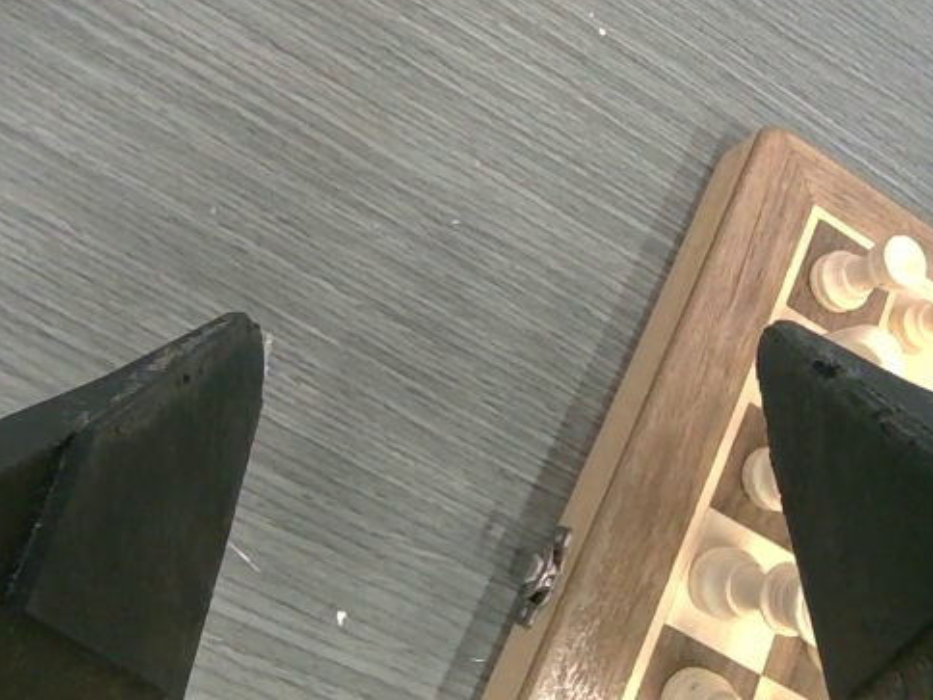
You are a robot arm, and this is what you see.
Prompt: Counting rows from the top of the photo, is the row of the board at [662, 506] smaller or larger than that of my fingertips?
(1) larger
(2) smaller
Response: 1

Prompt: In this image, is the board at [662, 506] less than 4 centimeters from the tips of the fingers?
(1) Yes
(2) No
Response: 2

